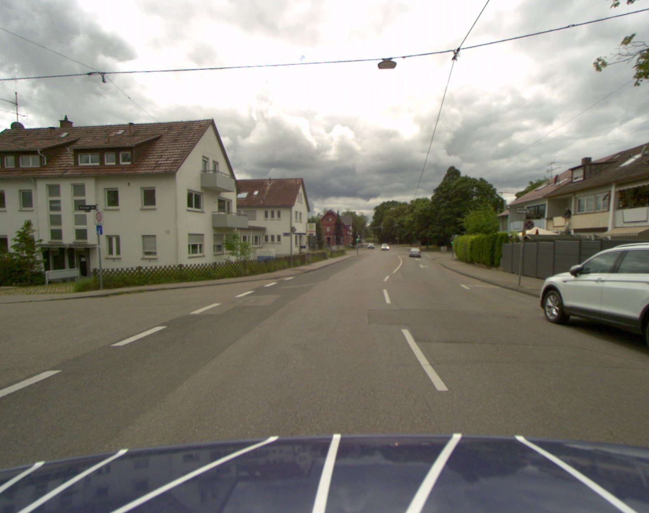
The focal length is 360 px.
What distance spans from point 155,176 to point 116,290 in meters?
9.36

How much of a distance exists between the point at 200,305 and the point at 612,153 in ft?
124

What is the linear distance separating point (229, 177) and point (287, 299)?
2047 centimetres

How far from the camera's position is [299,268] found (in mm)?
26627

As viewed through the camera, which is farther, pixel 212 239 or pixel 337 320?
pixel 212 239

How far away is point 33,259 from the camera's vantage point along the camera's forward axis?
2432cm

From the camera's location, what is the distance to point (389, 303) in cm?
930

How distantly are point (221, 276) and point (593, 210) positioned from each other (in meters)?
25.7

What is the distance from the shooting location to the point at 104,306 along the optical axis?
39.5 feet

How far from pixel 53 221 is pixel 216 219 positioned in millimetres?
10030

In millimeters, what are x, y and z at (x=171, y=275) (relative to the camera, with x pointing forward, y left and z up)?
(17355, 7308, -913)

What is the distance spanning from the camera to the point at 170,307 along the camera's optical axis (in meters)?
11.0

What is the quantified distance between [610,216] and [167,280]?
2724 cm

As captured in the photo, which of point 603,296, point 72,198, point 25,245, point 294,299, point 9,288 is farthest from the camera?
point 72,198

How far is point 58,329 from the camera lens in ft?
28.7

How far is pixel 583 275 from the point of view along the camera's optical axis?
6372mm

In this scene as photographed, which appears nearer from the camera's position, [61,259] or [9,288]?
[9,288]

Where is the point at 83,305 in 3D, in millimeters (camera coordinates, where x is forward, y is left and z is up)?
(12700, 8364, -1698)

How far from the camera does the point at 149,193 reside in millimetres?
24371

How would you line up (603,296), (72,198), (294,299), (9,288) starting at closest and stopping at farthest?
(603,296) < (294,299) < (9,288) < (72,198)

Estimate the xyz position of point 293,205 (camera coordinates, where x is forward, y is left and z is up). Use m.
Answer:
(45.09, 3.82, 6.43)

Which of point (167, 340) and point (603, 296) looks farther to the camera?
point (167, 340)

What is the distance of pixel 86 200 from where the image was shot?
907 inches
